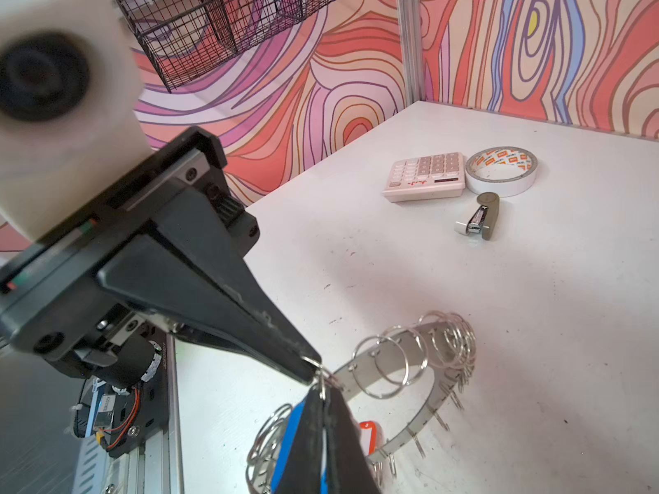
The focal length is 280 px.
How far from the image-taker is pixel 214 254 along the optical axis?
101 mm

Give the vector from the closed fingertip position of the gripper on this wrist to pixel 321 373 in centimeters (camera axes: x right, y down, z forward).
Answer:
(0.1, -0.6, 0.8)

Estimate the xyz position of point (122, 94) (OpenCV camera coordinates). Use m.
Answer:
(-0.049, -0.033, 0.063)

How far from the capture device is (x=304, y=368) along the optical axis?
0.10 metres

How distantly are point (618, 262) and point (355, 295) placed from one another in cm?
27.9

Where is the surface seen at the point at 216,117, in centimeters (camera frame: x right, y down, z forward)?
(-23.6, -25.2, 56.7)

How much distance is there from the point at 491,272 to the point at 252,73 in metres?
0.55

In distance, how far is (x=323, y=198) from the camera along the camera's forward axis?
552mm

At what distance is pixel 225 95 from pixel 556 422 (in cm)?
66.3

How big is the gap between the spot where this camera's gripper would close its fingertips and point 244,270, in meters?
0.05

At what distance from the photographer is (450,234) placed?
0.39 metres

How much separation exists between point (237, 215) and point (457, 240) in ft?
1.04

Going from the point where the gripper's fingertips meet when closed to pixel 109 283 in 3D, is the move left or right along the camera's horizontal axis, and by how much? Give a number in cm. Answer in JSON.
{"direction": "left", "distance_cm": 6.8}

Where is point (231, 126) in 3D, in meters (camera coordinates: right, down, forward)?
(-0.212, -0.242, 0.586)

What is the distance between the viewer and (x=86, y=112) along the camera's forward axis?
61 mm

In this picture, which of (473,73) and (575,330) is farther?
(473,73)

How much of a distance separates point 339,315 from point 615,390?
25.2cm

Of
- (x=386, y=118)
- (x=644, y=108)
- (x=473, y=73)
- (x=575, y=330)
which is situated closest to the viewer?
(x=575, y=330)

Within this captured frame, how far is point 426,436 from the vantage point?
24.5cm

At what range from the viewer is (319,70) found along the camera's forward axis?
0.62 metres

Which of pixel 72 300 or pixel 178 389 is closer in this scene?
pixel 72 300

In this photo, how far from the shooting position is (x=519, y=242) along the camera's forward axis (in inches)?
13.72

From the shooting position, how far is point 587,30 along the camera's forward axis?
1.399 ft

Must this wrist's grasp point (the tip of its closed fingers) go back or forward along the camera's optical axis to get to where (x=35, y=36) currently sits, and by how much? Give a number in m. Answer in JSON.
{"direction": "back", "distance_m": 0.050}

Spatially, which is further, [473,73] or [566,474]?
[473,73]

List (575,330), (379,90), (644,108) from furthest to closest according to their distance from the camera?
1. (379,90)
2. (644,108)
3. (575,330)

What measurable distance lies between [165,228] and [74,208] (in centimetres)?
3.4
